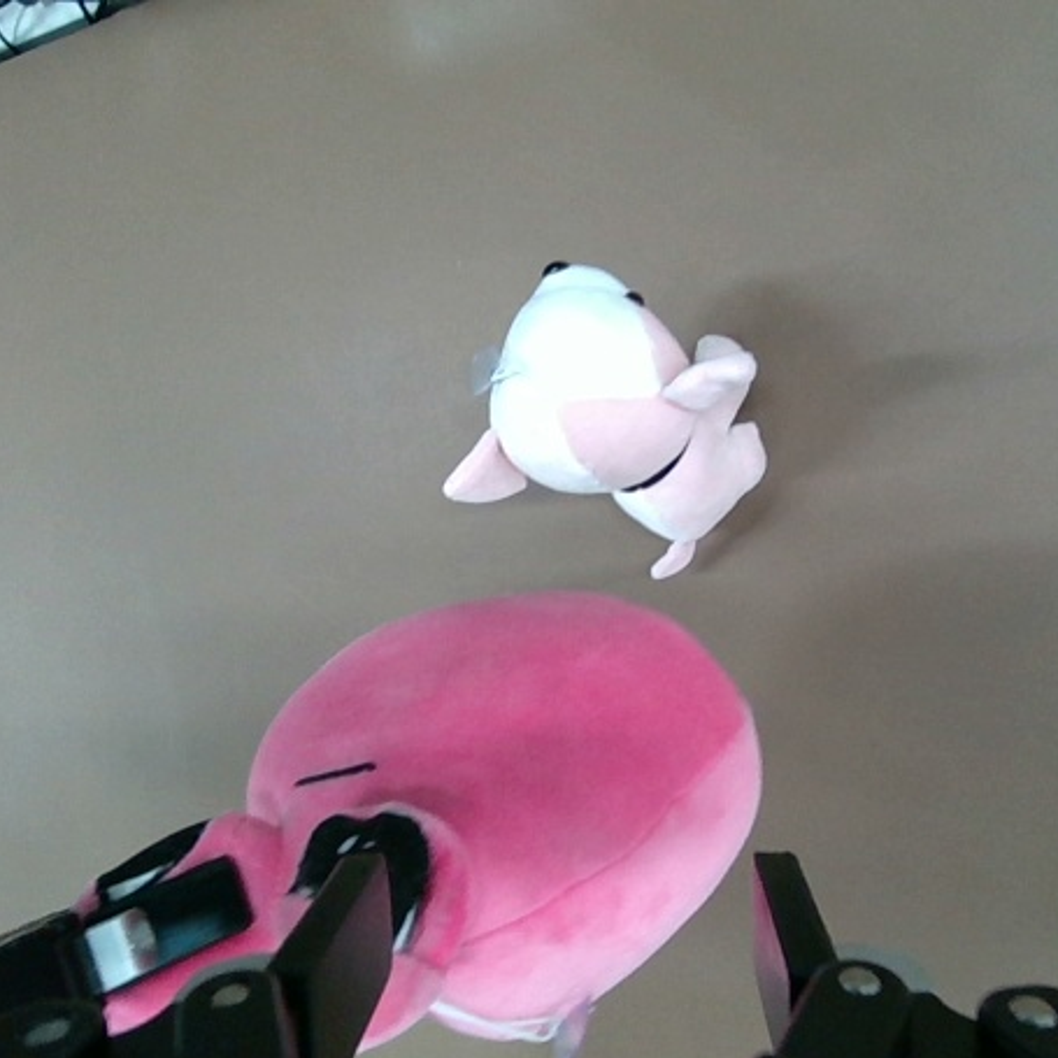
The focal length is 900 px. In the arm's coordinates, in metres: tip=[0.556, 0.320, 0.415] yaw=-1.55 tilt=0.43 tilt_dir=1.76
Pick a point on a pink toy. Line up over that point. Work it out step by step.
Pink toy: pixel (601, 405)
Going straight down, the gripper lands at: (894, 539)
Gap right in the image ~ -0.115 m
Gap up in the image ~ 0.082 m
Image right, in the arm's axes = (cos(yaw), sin(yaw)) = (cos(-1.55), sin(-1.55)) = (0.021, -1.000)
Image up, in the arm's axes = (-sin(yaw), cos(yaw)) = (1.000, 0.021)
Move = gap right * image right + gap up * image up = -0.115 * (0.021, -1.000) + 0.082 * (1.000, 0.021) = (0.080, 0.117) m
Goal = tip + move = (0.556, 0.320) + (0.080, 0.117) = (0.636, 0.437) m
Distance to move = sqrt(0.080**2 + 0.117**2) = 0.142 m
Already lined up (within 0.02 m)? 0.142 >= 0.02, so no
